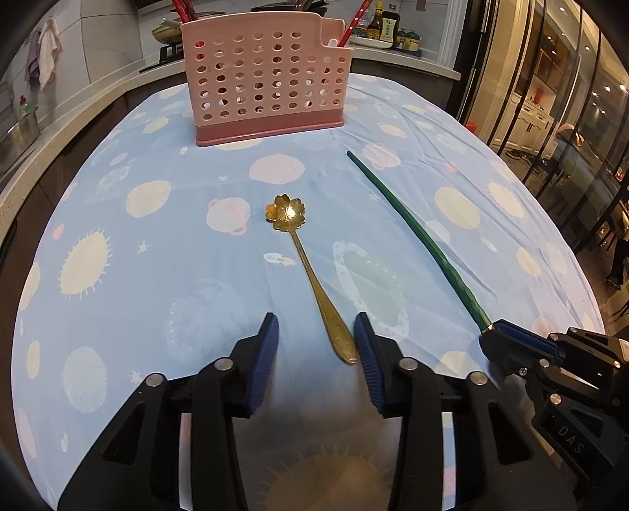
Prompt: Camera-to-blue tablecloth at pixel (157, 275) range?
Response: roughly 13.4 cm

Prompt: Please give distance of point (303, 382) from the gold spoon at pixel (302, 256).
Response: roughly 7.6 cm

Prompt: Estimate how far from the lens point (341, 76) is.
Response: roughly 22.0 cm

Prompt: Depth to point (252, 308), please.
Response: roughly 12.9 cm

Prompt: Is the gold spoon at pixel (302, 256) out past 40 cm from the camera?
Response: no

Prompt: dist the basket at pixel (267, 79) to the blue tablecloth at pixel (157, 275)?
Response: roughly 20.7 cm

